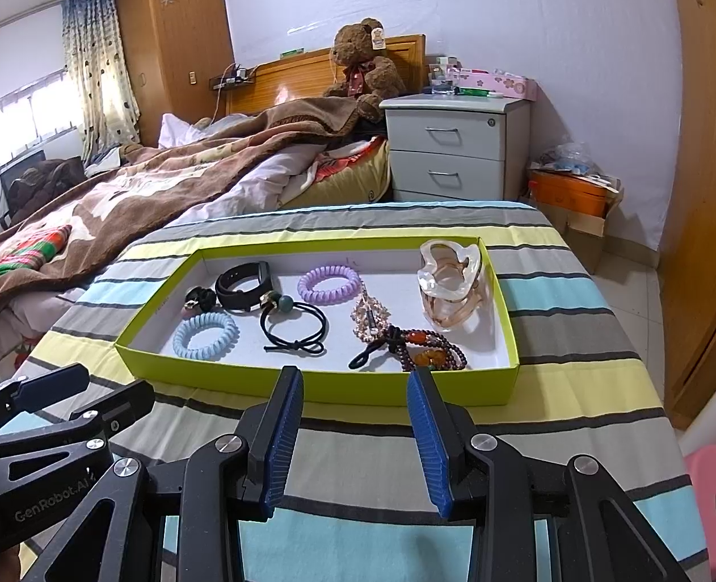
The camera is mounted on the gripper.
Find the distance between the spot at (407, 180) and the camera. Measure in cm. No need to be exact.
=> 111 cm.
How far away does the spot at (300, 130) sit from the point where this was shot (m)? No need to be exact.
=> 1.04 m.
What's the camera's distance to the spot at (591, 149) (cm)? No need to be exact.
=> 104 cm.
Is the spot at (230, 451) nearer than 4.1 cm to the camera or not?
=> No.
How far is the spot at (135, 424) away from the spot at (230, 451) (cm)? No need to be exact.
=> 19 cm.
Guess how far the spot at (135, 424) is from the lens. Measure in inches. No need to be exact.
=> 8 in.
